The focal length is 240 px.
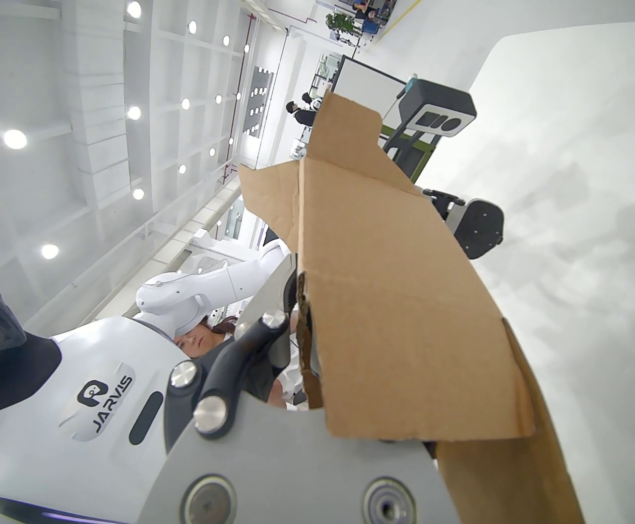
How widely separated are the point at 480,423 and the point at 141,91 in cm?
581.6

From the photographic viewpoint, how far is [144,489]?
269 millimetres

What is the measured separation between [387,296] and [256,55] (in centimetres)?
783.2

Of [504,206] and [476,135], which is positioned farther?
[476,135]

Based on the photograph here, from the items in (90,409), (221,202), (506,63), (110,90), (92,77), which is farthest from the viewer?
(221,202)

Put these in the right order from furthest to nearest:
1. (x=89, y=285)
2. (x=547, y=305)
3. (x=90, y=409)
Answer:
(x=89, y=285)
(x=90, y=409)
(x=547, y=305)

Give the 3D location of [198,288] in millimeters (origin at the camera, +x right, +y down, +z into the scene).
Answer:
(-265, 92, 537)

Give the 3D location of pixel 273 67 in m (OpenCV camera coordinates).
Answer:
(-1.037, -4.640, 5.906)

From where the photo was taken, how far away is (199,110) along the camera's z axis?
17.561 ft

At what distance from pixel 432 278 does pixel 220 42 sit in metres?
7.203

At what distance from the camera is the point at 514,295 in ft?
0.898

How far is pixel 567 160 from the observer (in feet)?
0.809

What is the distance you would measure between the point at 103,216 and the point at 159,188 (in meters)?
1.300

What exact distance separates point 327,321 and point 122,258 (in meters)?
5.831

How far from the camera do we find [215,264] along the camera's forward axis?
5.485 metres

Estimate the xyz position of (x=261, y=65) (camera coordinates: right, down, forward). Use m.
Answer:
(-1.347, -4.737, 5.970)

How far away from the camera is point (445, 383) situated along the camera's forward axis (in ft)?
0.199

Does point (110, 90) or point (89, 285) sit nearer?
point (110, 90)

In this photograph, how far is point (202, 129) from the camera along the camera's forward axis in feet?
18.564

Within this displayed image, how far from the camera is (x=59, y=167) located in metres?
3.332

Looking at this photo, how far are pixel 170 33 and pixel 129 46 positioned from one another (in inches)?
31.40

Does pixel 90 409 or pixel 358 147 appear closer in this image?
pixel 358 147

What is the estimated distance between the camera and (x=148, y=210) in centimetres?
496.5
